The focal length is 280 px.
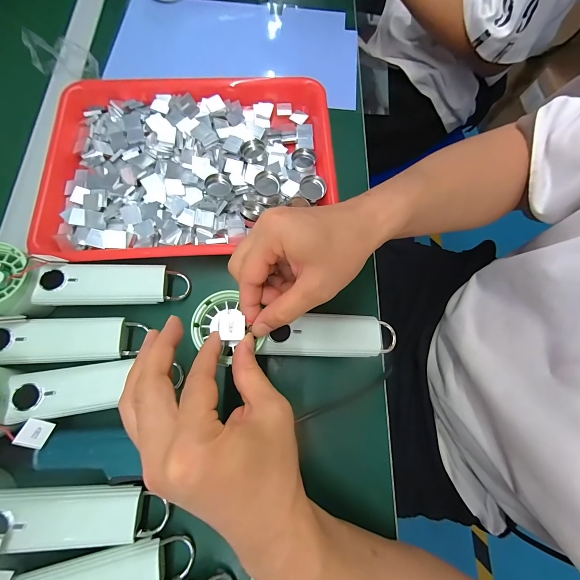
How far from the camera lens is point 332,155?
1.092 ft

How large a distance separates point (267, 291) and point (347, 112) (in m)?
0.30

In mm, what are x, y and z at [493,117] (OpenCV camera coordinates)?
(860, -729, 1192)

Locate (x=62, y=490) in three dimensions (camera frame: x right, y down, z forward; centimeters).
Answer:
(-18.9, 16.6, 23.5)

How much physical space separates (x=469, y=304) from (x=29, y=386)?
452mm

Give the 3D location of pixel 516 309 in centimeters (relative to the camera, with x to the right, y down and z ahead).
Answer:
(23.2, 2.0, 28.9)

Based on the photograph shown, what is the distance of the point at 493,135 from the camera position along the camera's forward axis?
0.28 m

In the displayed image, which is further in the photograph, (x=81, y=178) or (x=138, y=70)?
(x=138, y=70)

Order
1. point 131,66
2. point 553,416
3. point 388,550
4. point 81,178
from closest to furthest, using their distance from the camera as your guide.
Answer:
1. point 388,550
2. point 553,416
3. point 81,178
4. point 131,66

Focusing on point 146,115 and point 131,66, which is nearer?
point 146,115

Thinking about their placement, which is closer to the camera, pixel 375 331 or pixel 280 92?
pixel 375 331

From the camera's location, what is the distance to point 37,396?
0.24 meters

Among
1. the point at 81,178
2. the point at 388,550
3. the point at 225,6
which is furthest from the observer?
the point at 225,6

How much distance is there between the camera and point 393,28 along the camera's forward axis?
1.707 feet

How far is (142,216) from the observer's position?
31.4cm

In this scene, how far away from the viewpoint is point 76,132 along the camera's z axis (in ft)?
1.17

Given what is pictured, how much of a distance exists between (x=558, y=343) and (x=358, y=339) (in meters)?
0.17

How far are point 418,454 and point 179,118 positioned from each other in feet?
1.86

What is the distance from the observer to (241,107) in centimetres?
38.0

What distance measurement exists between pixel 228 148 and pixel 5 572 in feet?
1.40

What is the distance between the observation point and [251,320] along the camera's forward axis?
235 millimetres

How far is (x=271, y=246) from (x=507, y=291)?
10.41 inches

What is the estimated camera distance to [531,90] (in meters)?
1.07
